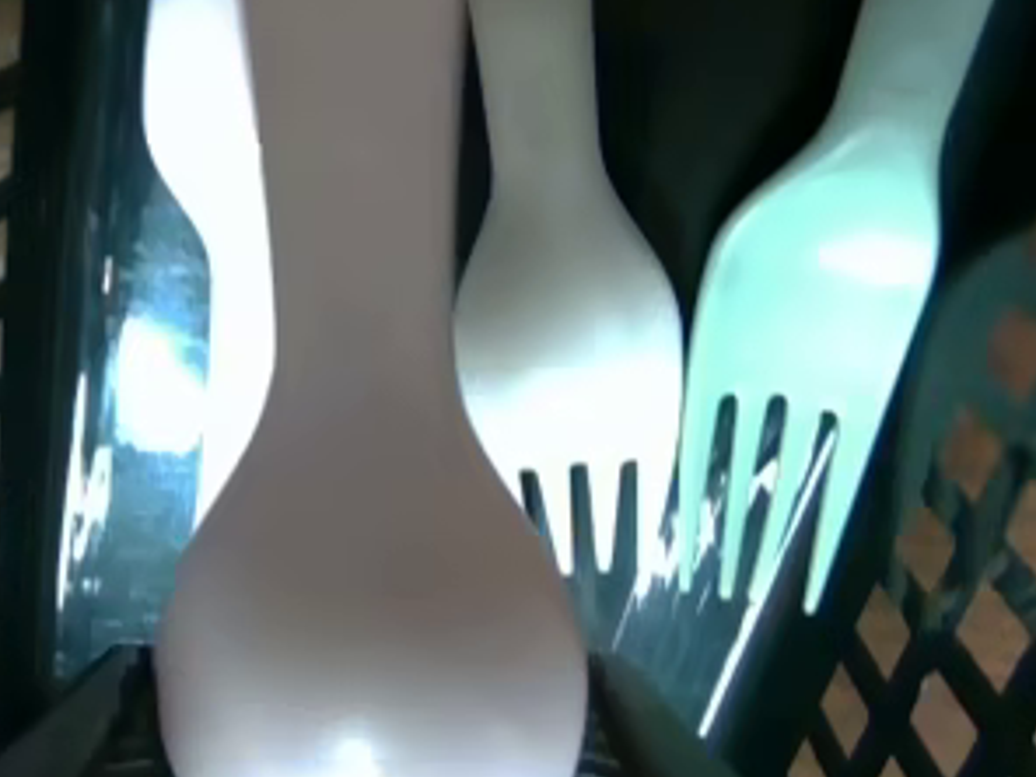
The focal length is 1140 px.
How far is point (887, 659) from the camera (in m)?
0.13
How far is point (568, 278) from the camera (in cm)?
12.9
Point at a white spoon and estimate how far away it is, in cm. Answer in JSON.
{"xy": [376, 670], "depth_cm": 8.3}
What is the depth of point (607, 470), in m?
0.14
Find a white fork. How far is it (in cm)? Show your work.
Location: (204, 145)
Edge pixels: (150, 147), (258, 135)
Size in the image = √((258 - 150)² + (147 - 135)²) = 109 px
True size ≈ 1.2 cm
Depth = focal length × true size / size in the image = 1140 × 1.2 / 109 = 12.6 cm
